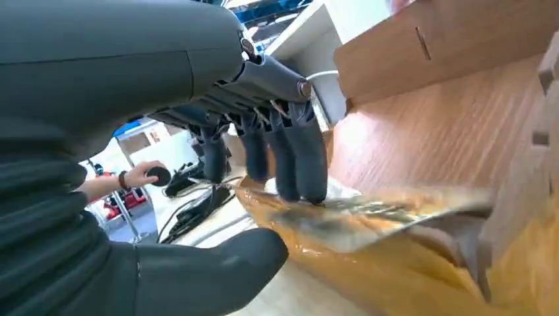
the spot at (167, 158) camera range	1443 millimeters
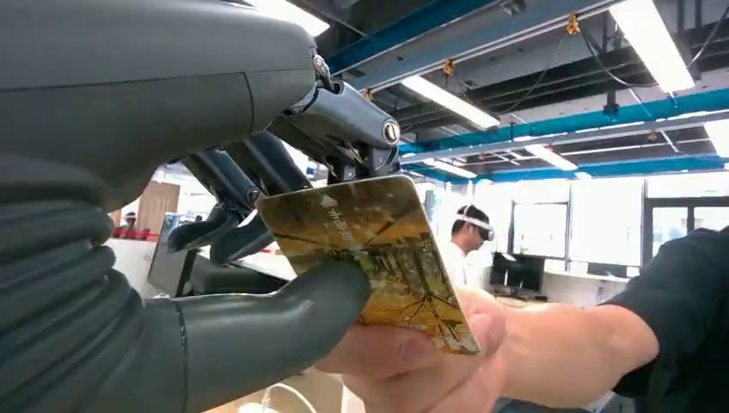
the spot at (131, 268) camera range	1383 millimeters
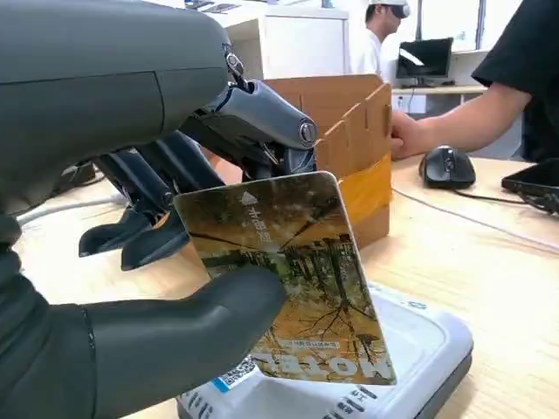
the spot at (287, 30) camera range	647 millimeters
